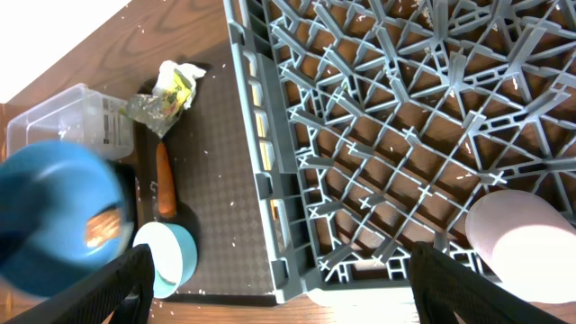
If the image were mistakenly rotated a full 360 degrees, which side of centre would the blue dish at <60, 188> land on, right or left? Left
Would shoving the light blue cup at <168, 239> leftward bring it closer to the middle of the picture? No
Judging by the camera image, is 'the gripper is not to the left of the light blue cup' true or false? True
